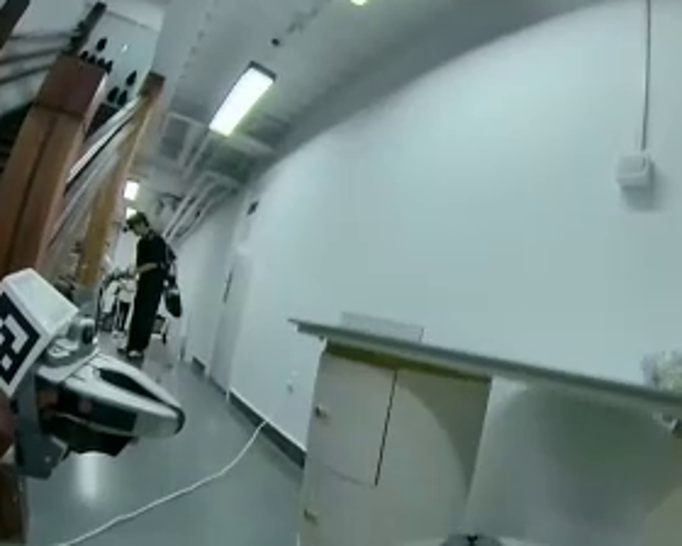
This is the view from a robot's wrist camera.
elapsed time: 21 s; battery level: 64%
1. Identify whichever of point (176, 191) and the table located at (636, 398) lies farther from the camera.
Point (176, 191).
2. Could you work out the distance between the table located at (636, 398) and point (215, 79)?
3.7m.
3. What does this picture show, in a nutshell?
It shows a tilted view of a white-walled room with a desk and cabinet, a gripper-like device at the left edge, and a person in dark clothing farther back.
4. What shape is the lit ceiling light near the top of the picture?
A long rectangle
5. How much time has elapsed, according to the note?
21 s
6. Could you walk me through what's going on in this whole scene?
This is an indoor space with pale walls, a smooth grey floor and bright ceiling lights, seen at a tilt. A person in dark clothes stands in the background on the left, near some wooden posts. A pale desk or table with a cabinet is on the right, and a white cable runs across the floor.
